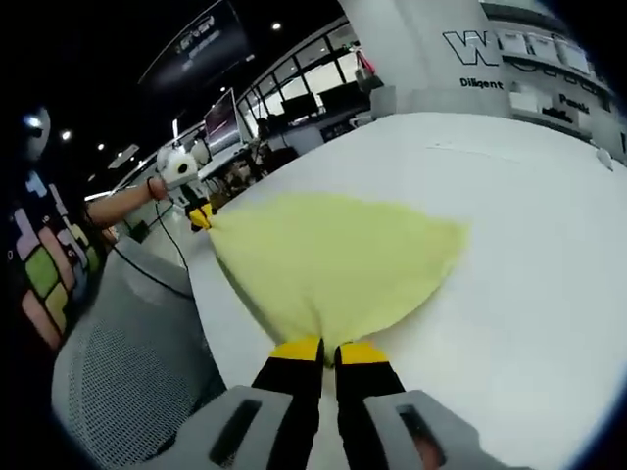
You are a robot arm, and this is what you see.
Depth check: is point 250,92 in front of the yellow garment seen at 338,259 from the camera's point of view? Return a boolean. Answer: False
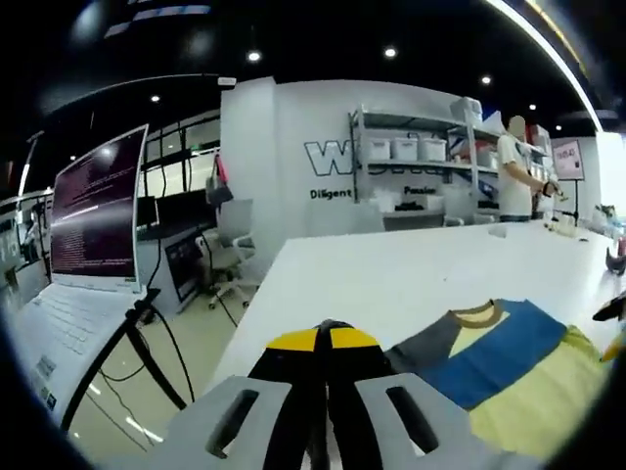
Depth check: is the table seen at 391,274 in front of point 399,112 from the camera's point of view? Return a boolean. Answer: True
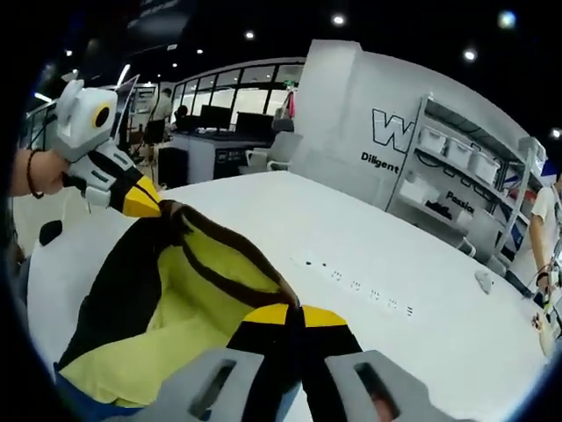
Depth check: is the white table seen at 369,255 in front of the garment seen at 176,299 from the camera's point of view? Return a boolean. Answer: False
